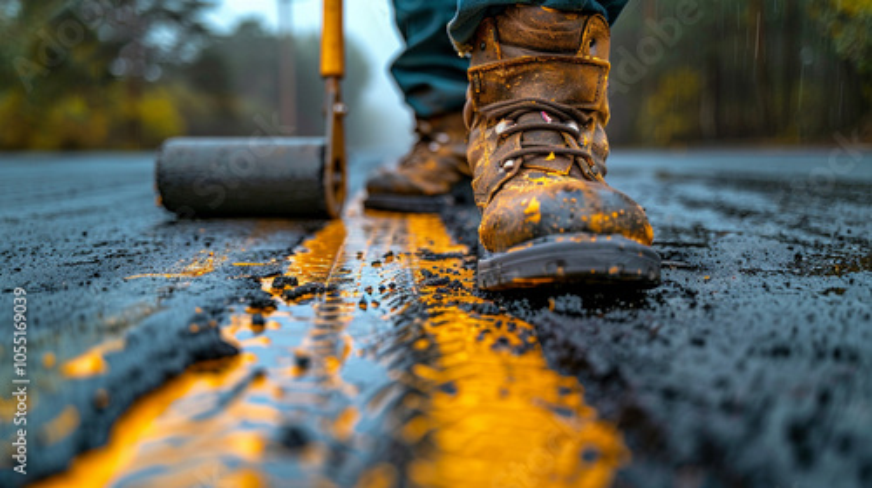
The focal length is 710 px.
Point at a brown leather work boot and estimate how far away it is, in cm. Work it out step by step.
Pixel: (548, 155)
Edge pixels: (524, 9), (572, 281)
Apparent span = sqrt((572 - 524)**2 + (281 - 9)**2) = 276 px
Actual span ~ 19.6 cm
Depth = focal length * actual span / apparent span = 710 * 19.6 / 276 = 50.4 cm
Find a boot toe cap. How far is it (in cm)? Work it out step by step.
Pixel: (560, 213)
Edge pixels: (482, 216), (644, 211)
Apparent span = sqrt((644 - 482)**2 + (216 - 211)**2) = 162 px
Actual span ~ 10.0 cm
Depth = focal length * actual span / apparent span = 710 * 10.0 / 162 = 43.8 cm
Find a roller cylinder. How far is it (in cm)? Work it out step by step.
Pixel: (248, 178)
Edge pixels: (156, 175), (344, 183)
Apparent span = sqrt((344 - 156)**2 + (183 - 175)**2) = 188 px
Actual span ~ 19.3 cm
Depth = focal length * actual span / apparent span = 710 * 19.3 / 188 = 72.9 cm
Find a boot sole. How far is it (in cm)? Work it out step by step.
Pixel: (571, 264)
Edge pixels: (478, 267), (660, 258)
Apparent span = sqrt((660 - 478)**2 + (267 - 258)**2) = 182 px
Actual span ~ 10.5 cm
Depth = focal length * actual span / apparent span = 710 * 10.5 / 182 = 41.0 cm
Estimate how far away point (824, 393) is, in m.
0.294
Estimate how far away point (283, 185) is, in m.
0.724
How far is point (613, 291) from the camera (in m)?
0.432
